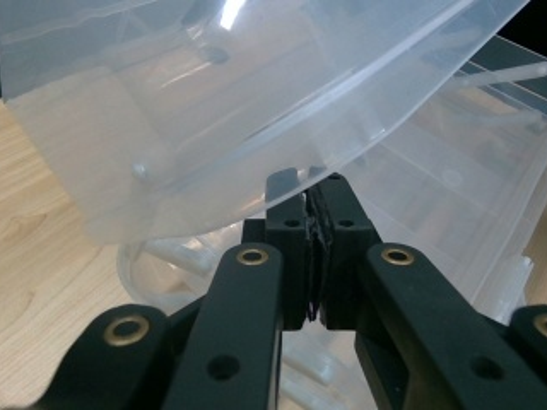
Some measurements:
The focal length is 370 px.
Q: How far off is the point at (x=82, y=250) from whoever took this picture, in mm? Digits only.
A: 321
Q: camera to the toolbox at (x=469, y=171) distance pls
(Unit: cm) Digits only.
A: 41.6
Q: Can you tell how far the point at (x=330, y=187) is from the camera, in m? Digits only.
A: 0.110
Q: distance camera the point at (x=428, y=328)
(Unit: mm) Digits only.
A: 57
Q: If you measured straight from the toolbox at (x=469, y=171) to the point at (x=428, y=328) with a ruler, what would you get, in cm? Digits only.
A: 41.3
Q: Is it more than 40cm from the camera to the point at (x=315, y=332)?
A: No.
